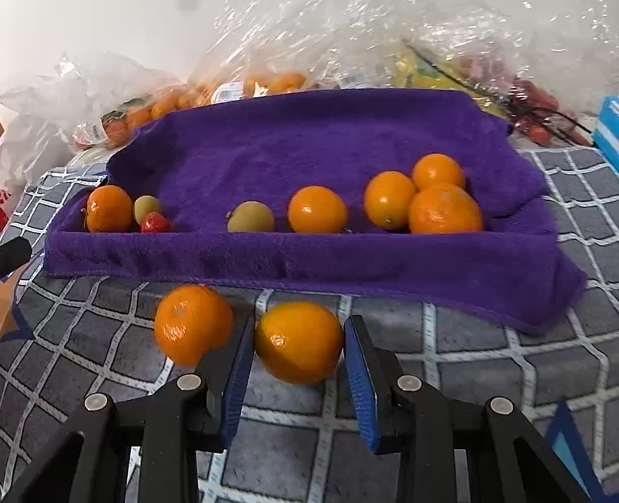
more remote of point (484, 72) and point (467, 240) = Point (484, 72)
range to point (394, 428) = 7 cm
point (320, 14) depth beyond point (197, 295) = 16 cm
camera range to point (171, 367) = 14 cm
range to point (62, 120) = 29 cm
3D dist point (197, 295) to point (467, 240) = 13 cm
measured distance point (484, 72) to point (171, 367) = 37 cm
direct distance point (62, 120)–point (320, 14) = 36 cm
